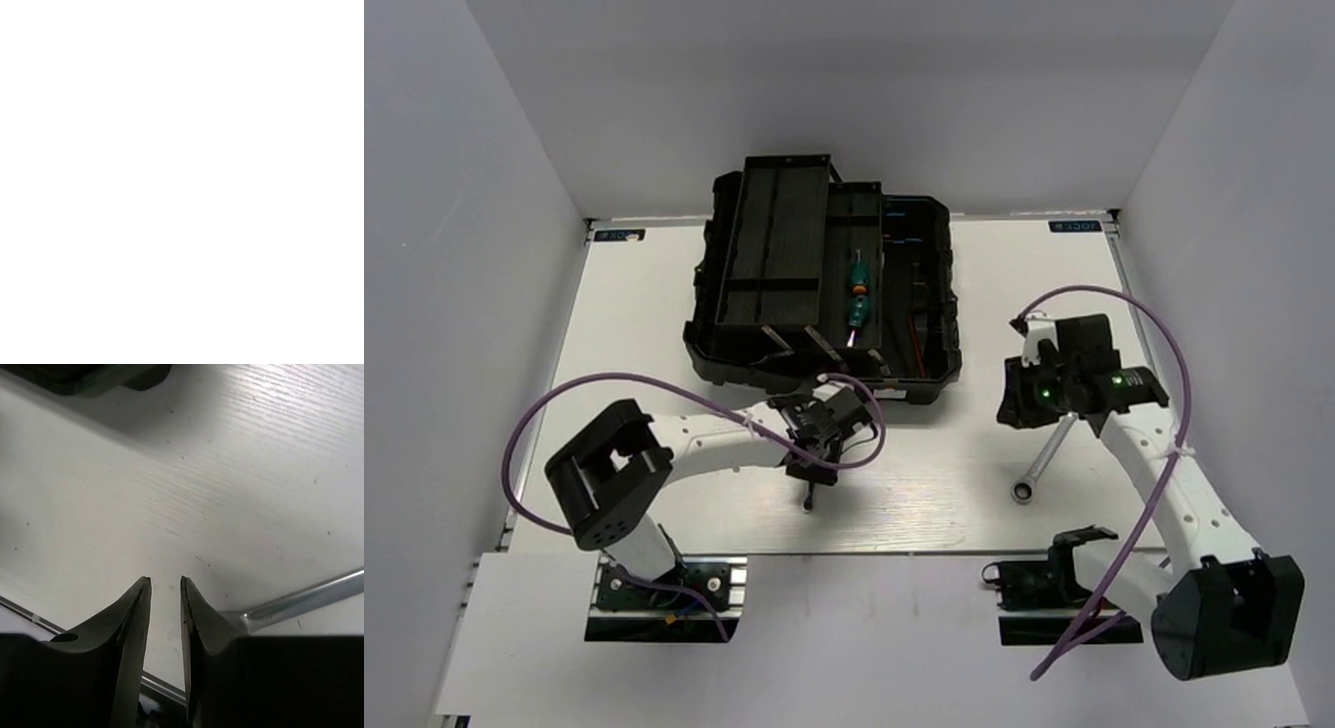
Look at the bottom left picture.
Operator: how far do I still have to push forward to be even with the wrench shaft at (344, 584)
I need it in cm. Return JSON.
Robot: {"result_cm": 4.6}
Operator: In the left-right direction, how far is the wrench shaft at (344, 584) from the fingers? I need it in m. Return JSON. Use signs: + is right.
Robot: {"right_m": 0.138}
